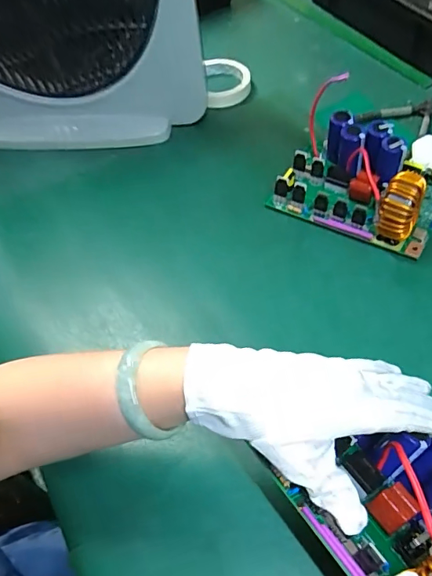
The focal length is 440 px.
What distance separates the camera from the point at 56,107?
2.310ft

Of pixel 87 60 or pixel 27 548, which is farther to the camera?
pixel 87 60

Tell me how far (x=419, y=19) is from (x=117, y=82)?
43.2cm

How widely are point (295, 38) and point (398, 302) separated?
0.563 meters

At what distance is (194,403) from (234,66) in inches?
25.31

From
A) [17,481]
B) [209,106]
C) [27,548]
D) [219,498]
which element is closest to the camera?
[219,498]

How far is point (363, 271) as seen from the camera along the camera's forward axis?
49.8 centimetres

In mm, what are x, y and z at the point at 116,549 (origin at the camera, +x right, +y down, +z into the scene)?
(-82, 215, 330)

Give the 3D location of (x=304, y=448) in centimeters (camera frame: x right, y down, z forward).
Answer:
(5.4, 9.8, 24.8)

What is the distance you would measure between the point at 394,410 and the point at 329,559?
0.143 meters

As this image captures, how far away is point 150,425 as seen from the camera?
288 mm

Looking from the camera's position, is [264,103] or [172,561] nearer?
[172,561]

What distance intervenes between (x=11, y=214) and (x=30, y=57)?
7.29 inches

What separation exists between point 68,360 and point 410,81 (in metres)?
0.676

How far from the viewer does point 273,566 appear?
305 millimetres

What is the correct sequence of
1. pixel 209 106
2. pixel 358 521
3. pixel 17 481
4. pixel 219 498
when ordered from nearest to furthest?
pixel 358 521
pixel 219 498
pixel 17 481
pixel 209 106

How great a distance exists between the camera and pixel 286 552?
311mm

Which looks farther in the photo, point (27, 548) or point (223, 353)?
point (27, 548)

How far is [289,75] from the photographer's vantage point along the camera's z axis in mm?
789

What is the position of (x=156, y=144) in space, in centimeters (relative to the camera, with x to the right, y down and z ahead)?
(-7.3, -17.6, 69.1)

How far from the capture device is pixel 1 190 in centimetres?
66.7

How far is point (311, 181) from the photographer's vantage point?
59.6 cm

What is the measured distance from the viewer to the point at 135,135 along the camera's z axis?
696 millimetres
